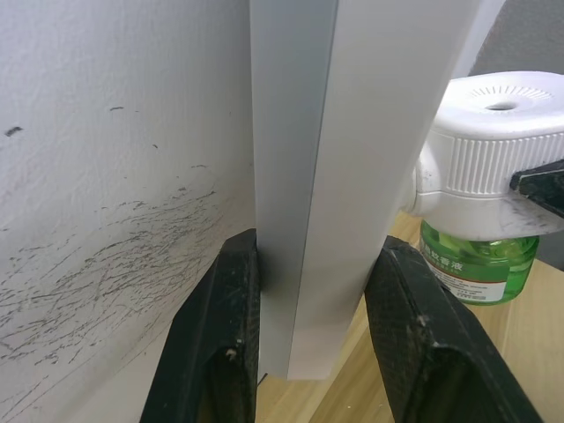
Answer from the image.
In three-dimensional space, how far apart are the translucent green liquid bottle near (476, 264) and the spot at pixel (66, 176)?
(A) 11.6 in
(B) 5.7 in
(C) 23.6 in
(B) 5.7 in
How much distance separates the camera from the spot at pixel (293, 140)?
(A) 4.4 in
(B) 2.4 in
(B) 2.4 in
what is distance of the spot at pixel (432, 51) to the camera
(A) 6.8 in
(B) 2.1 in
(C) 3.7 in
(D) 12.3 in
(B) 2.1 in
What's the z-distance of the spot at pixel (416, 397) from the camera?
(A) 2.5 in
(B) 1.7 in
(A) 2.5 in
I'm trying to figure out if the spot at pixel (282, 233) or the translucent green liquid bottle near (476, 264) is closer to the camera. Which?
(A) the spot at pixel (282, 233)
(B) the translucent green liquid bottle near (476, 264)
(A) the spot at pixel (282, 233)
